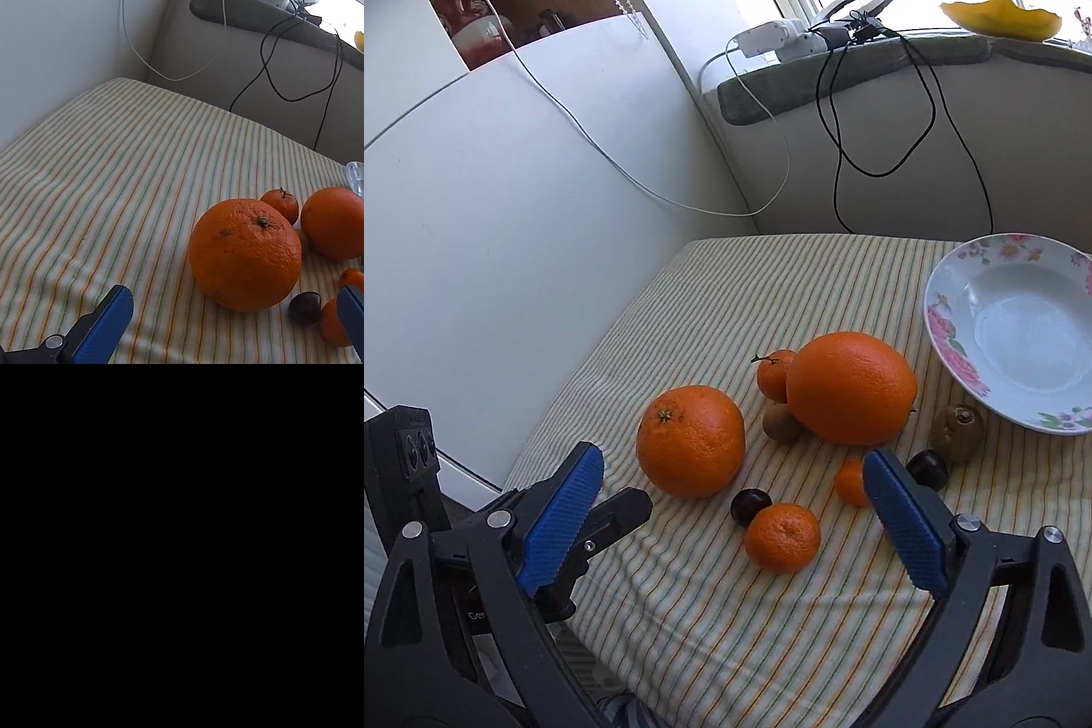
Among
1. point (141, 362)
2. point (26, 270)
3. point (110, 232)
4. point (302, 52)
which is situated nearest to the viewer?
point (141, 362)

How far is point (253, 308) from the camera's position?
0.438 ft

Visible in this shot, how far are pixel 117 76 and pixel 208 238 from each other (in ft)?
1.230

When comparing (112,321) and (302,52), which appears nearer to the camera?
(112,321)

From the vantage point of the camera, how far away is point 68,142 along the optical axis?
0.241m

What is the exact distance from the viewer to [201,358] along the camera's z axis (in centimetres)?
12.2

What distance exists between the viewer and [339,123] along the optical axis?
1.636 ft

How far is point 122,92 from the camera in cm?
34.6

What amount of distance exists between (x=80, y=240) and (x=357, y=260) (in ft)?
0.840

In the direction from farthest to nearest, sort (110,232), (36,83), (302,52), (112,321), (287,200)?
1. (302,52)
2. (36,83)
3. (287,200)
4. (110,232)
5. (112,321)

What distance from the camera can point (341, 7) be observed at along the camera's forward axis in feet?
2.842

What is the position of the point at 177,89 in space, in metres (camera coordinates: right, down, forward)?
(-0.016, -0.208, 0.557)

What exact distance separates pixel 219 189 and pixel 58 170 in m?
0.151

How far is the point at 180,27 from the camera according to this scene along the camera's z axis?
476 mm

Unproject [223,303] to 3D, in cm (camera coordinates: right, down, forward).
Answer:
(2.2, 7.0, 13.6)

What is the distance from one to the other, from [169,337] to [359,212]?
0.574 ft

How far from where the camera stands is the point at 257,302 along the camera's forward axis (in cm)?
13.1

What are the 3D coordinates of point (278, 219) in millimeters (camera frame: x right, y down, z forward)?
(58, 22, 146)

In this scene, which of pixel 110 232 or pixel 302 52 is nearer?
pixel 110 232

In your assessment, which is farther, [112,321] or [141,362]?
[141,362]

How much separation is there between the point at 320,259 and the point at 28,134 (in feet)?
1.050

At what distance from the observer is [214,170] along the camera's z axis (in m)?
0.262

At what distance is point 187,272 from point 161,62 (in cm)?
49.3
